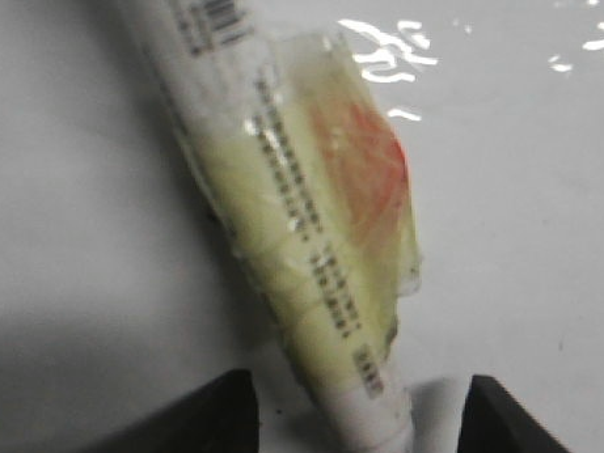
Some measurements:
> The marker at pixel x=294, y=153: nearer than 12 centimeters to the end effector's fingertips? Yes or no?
yes
